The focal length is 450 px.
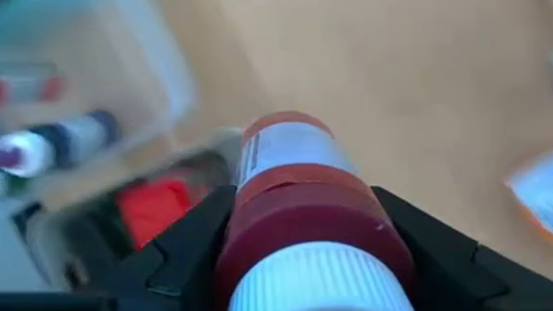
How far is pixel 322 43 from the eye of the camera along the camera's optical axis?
323mm

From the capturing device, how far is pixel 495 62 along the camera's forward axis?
0.990 ft

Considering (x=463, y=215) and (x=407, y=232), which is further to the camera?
(x=463, y=215)

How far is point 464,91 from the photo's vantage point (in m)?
0.310

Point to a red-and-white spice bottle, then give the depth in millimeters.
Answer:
[304, 248], 69 millimeters

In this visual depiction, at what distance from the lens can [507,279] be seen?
0.217ft

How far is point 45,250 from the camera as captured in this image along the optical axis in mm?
324

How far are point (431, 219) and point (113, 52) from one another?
0.331 meters

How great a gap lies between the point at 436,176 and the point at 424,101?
0.179 ft

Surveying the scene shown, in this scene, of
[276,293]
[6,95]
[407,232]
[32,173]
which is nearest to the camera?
[276,293]

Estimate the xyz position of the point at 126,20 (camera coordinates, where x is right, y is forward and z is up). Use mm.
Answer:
(-121, 350, 108)

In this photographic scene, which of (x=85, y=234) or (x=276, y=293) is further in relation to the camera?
(x=85, y=234)

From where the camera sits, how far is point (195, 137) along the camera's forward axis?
360mm

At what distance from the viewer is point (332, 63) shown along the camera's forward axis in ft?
1.065

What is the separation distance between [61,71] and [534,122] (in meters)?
0.364

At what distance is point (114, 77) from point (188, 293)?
0.336 metres

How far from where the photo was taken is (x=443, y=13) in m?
0.301

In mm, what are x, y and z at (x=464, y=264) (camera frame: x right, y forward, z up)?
(28, 70, -16)
